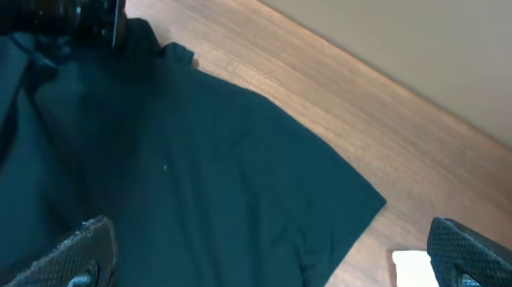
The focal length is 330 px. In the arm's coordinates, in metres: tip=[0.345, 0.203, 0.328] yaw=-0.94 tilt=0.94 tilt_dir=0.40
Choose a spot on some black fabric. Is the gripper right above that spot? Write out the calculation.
Black fabric: pixel (129, 140)
Spot straight below the gripper: (193, 266)
Gap right in the picture: about -0.099 m
Gap up in the picture: about 0.146 m
Picture right, in the arm's axes = (cos(yaw), sin(yaw)) = (cos(-0.94), sin(-0.94)) = (0.590, -0.808)
Picture up, in the arm's axes = (-sin(yaw), cos(yaw)) = (0.808, 0.590)
Move = gap right * picture right + gap up * picture up = -0.099 * (0.590, -0.808) + 0.146 * (0.808, 0.590) = (0.060, 0.166) m
New position = tip + move = (0.345, 0.203) + (0.060, 0.166) = (0.405, 0.369) m
Distance to move = sqrt(0.060^2 + 0.166^2) = 0.177 m
Lined up (within 0.02 m)? 0.177 >= 0.02, so no
